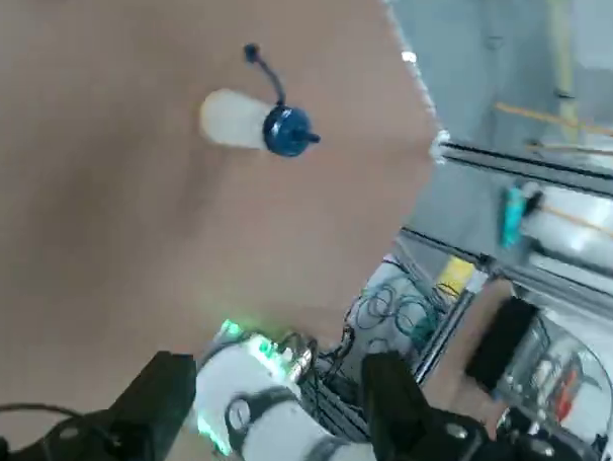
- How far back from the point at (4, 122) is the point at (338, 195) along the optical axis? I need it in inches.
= 13.2
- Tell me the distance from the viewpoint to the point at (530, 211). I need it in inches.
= 127.4
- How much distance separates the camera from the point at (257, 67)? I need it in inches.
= 21.2
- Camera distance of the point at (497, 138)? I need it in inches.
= 104.8
